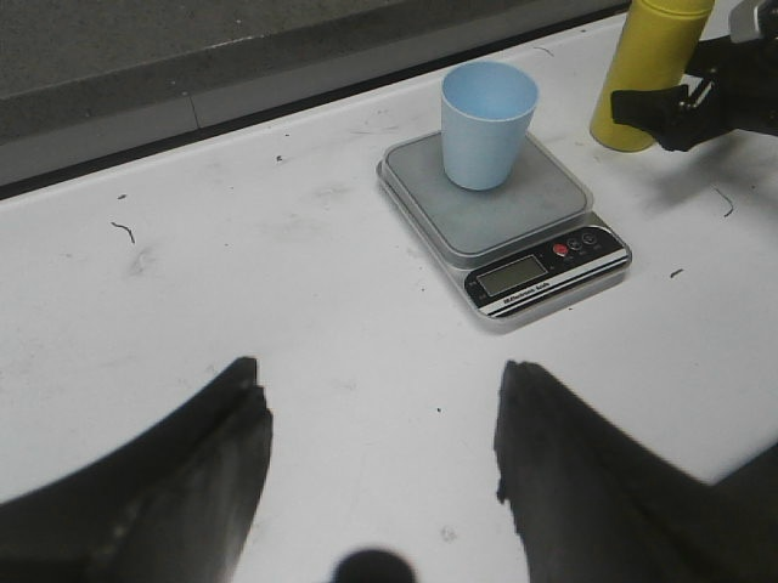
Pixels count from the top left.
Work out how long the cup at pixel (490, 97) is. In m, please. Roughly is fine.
roughly 0.10 m

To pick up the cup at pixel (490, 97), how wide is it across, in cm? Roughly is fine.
roughly 6 cm

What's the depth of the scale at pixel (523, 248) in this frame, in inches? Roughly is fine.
roughly 19 in

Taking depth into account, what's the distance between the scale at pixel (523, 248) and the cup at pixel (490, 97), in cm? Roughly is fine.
roughly 13 cm

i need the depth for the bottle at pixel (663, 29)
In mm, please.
roughly 496 mm

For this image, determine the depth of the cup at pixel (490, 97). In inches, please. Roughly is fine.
roughly 19 in

